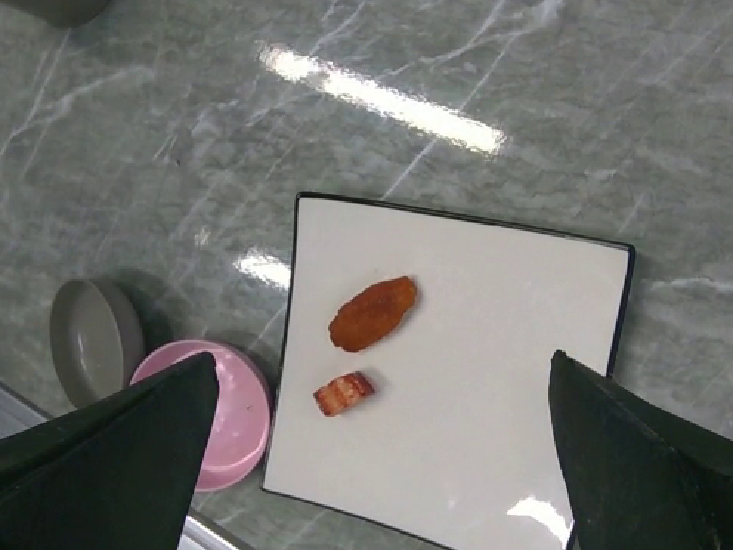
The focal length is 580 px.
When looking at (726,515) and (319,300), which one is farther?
(319,300)

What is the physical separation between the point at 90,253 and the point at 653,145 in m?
0.431

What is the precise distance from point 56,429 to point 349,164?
32.3 cm

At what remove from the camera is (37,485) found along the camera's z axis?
79 millimetres

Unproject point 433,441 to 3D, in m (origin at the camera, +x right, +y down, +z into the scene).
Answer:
(0.044, 0.109, 0.377)

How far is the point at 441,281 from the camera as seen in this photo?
0.367 m

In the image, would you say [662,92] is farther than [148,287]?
No

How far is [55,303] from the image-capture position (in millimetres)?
481

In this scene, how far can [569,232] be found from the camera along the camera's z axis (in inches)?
13.06

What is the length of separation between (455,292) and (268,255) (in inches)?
5.71

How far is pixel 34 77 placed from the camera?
502 mm

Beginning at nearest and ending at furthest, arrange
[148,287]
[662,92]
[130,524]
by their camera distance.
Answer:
1. [130,524]
2. [662,92]
3. [148,287]

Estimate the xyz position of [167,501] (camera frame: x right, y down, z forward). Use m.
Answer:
(-0.041, 0.047, 0.119)

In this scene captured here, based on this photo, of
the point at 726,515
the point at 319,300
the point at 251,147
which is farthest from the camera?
the point at 251,147

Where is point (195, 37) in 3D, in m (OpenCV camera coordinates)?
(-0.125, -0.174, 0.439)

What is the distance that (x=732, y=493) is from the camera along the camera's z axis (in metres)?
0.063

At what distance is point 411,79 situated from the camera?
38.0cm

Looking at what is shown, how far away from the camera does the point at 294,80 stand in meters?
0.411

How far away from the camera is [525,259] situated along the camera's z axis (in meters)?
0.343

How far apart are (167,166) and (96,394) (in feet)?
0.665

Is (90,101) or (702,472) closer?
(702,472)

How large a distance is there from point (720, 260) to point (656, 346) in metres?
0.060

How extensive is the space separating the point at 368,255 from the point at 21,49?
0.361m
